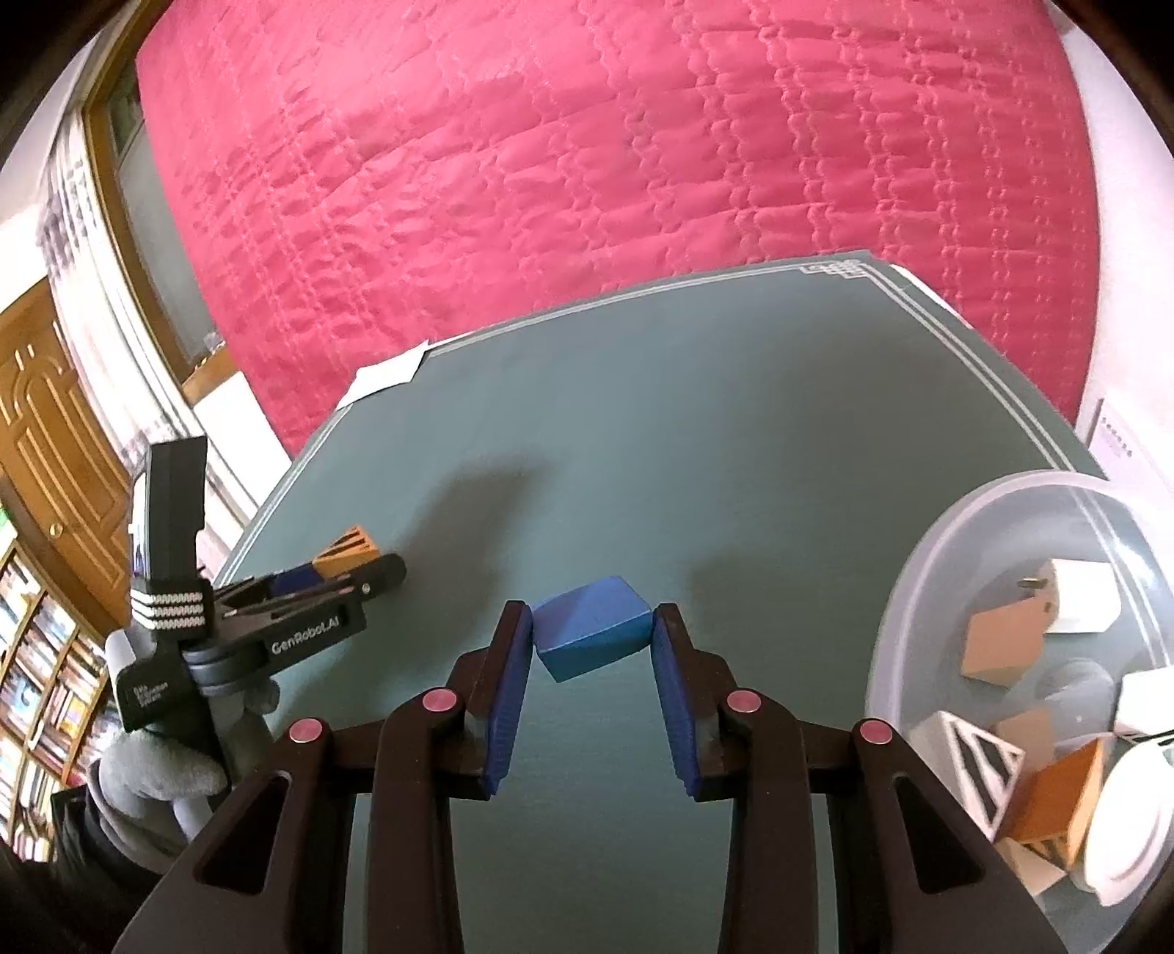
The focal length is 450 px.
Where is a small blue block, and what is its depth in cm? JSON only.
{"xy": [591, 632], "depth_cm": 10.9}
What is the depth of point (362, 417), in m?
0.536
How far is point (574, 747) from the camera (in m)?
0.168
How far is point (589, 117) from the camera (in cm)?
41.4
